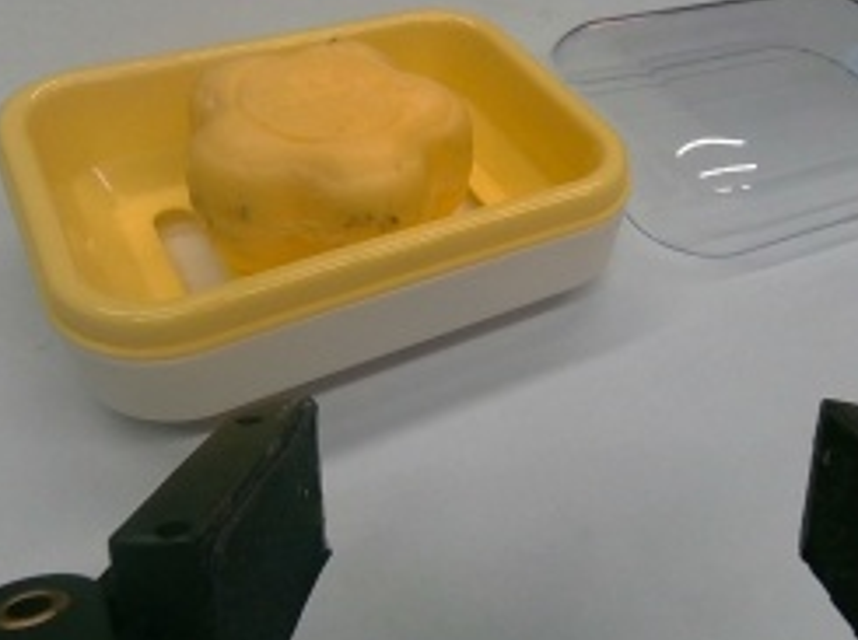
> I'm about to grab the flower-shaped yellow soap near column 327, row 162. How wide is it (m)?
0.061 m
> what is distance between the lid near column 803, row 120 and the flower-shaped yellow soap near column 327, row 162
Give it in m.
0.188 m
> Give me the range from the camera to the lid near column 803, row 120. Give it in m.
0.264 m
